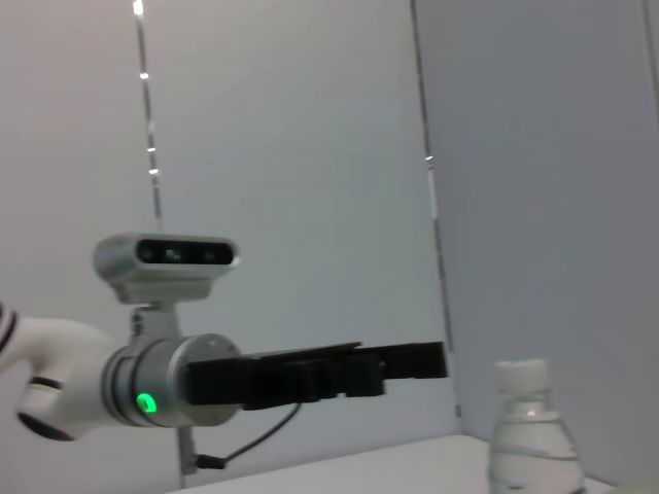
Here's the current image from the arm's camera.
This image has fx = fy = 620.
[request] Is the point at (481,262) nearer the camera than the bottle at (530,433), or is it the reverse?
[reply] The closer one is the bottle at (530,433).
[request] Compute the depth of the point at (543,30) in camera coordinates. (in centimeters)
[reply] Around 69.5 centimeters.
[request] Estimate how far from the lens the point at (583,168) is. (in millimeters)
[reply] Looks like 658 millimeters.
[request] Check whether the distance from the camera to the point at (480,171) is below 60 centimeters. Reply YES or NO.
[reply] NO.
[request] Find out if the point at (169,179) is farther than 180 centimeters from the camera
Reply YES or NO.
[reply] NO.
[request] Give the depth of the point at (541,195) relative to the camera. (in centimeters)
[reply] The camera is 72.2 centimeters from the point at (541,195).
